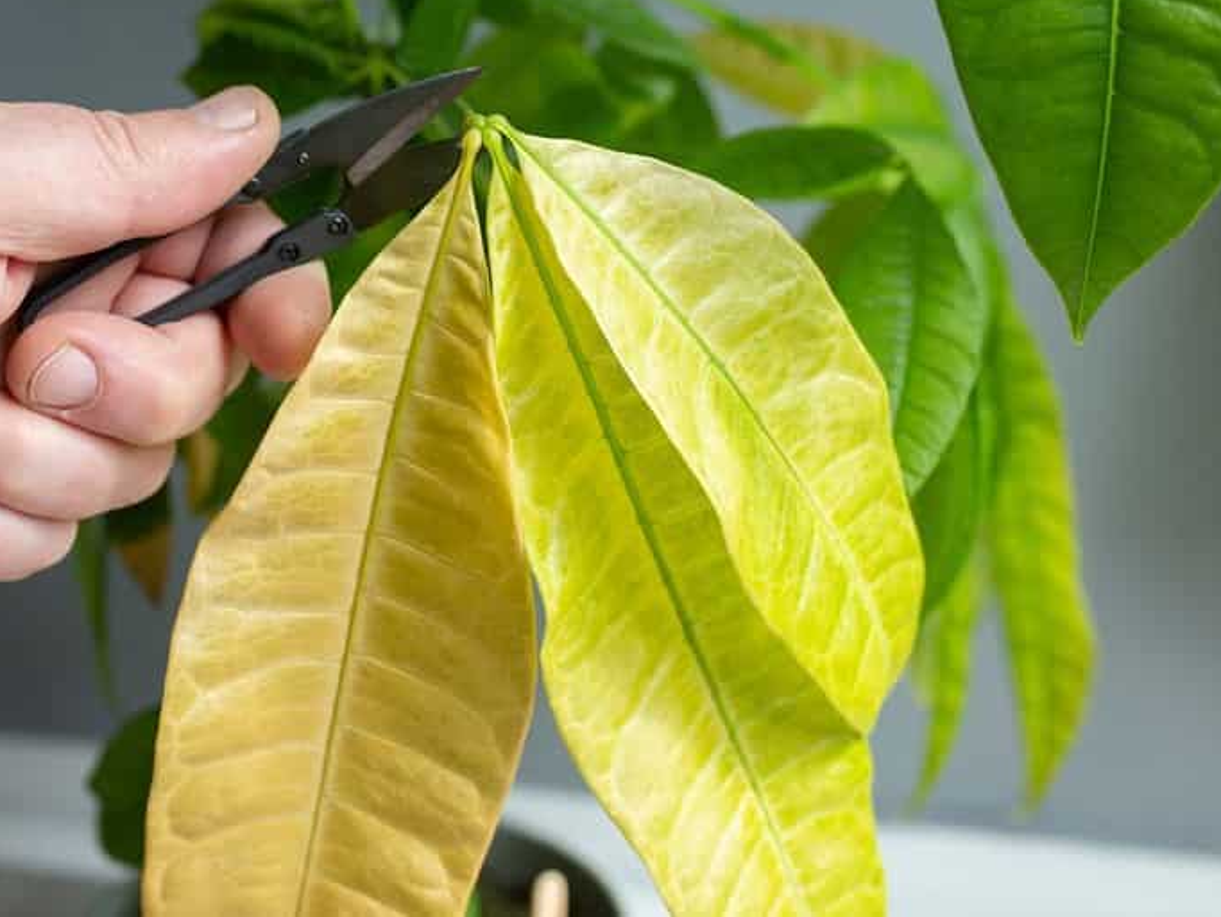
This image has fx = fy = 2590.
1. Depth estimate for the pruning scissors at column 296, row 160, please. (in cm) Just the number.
49.6
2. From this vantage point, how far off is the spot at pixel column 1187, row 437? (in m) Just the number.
0.783
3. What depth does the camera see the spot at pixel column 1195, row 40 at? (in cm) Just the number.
38.1
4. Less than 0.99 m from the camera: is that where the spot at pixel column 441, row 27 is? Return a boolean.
true
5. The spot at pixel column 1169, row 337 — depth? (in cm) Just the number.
77.1
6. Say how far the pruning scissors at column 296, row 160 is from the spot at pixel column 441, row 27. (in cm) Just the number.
5.9
